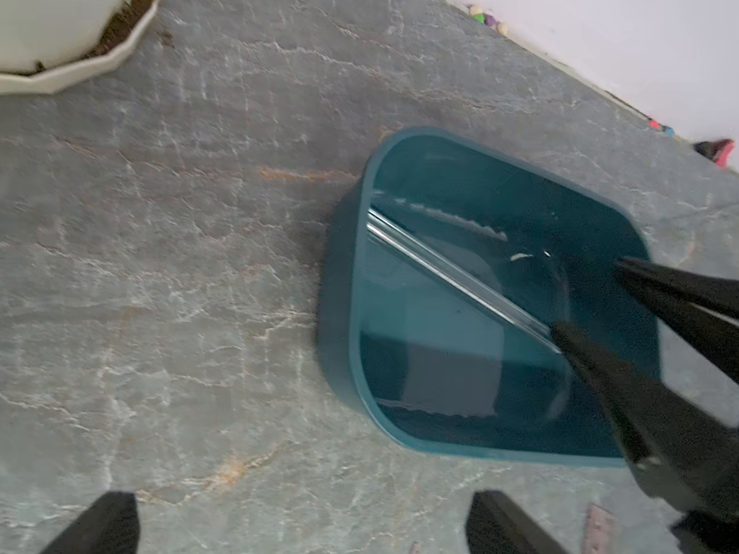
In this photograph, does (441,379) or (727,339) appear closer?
(727,339)

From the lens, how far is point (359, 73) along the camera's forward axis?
1.004ft

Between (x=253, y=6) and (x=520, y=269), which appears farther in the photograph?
(x=520, y=269)

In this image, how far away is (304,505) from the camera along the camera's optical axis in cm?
23.6

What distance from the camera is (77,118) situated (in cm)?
19.7

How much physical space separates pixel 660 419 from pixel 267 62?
265mm

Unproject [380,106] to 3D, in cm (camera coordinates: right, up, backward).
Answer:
(0.5, 11.8, -31.1)

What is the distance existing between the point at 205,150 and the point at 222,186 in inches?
0.89

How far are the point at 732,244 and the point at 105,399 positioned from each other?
0.661 meters

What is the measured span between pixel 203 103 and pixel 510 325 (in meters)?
0.267

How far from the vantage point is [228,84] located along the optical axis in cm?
24.8

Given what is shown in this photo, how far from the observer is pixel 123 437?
18.9 cm

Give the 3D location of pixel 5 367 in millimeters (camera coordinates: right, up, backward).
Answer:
(-173, -40, -166)

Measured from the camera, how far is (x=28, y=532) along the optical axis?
0.532 ft

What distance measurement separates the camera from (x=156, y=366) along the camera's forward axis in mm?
203

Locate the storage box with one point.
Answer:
(334, 314)

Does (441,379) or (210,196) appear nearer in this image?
(210,196)

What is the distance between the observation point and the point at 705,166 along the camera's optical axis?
1.820 ft
